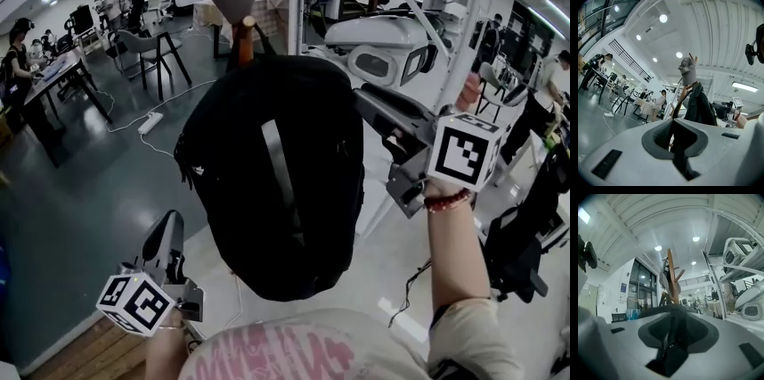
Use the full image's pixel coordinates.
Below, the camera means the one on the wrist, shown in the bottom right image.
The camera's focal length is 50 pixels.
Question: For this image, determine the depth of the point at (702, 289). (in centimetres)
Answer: 499.7

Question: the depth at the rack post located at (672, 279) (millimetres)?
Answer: 332

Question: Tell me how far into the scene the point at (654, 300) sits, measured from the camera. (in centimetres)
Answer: 523.2

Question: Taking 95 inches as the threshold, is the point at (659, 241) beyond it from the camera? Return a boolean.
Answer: False

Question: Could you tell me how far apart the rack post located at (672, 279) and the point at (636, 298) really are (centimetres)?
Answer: 383.2

